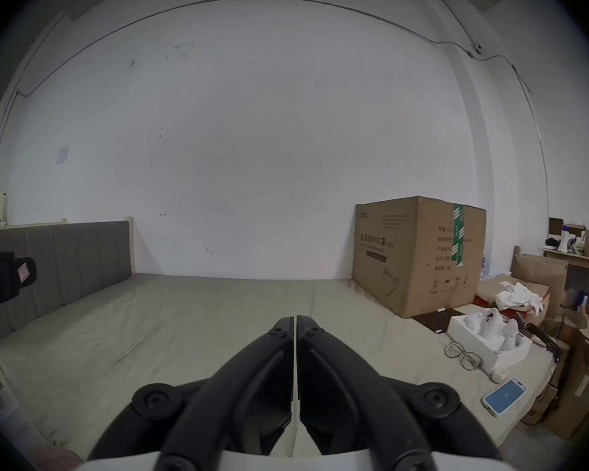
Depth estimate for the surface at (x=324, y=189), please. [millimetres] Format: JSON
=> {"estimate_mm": 1212}
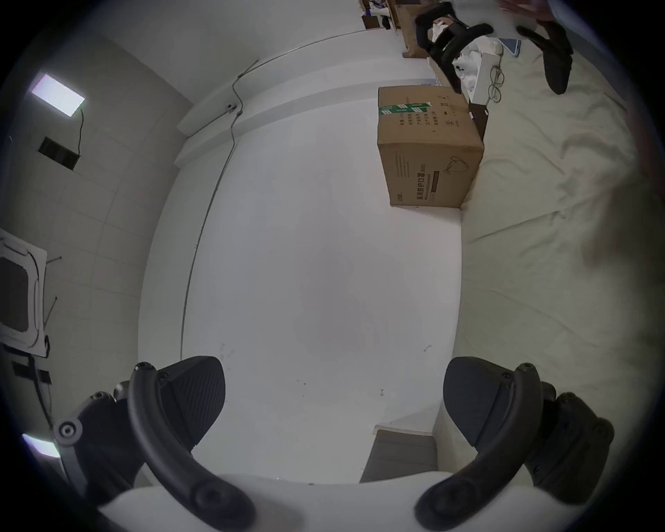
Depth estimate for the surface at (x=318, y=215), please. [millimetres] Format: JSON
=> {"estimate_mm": 1500}
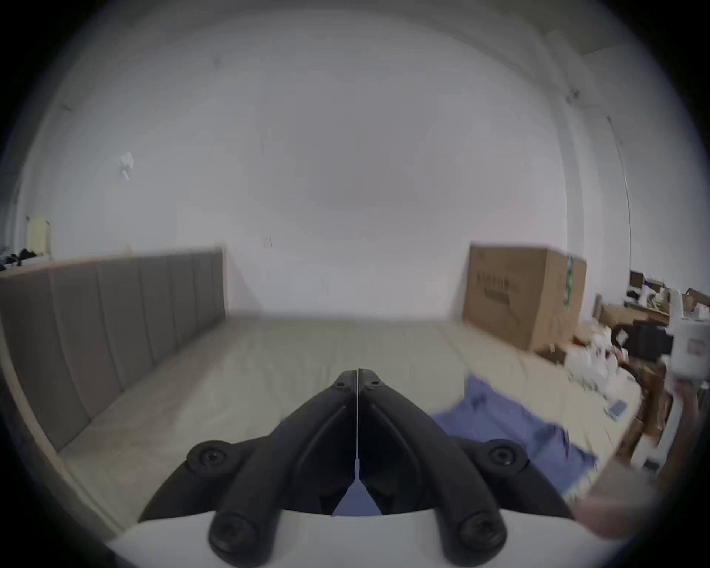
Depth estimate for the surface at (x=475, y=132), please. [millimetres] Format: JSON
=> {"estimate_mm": 1091}
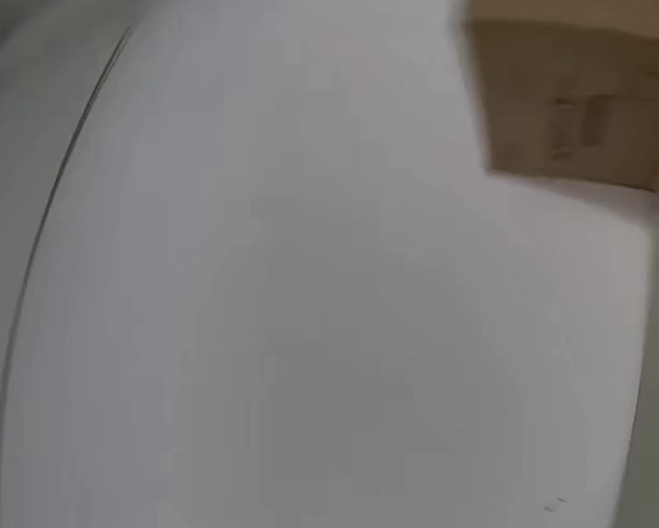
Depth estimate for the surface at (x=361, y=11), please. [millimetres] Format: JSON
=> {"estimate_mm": 1720}
